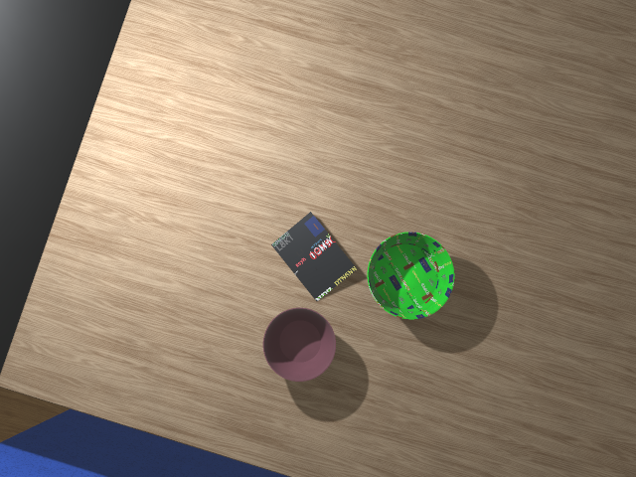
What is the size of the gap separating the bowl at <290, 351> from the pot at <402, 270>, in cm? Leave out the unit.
9
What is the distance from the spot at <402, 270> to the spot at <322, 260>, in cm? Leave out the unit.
14
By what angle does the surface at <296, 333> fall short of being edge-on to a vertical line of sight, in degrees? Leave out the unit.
90
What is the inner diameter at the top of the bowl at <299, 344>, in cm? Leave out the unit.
12
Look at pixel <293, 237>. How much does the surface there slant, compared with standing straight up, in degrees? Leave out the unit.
77
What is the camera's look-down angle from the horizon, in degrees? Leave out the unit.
84
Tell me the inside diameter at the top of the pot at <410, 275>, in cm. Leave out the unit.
14
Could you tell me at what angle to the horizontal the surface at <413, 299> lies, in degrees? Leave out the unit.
0
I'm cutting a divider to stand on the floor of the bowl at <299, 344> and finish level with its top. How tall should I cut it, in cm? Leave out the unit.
6
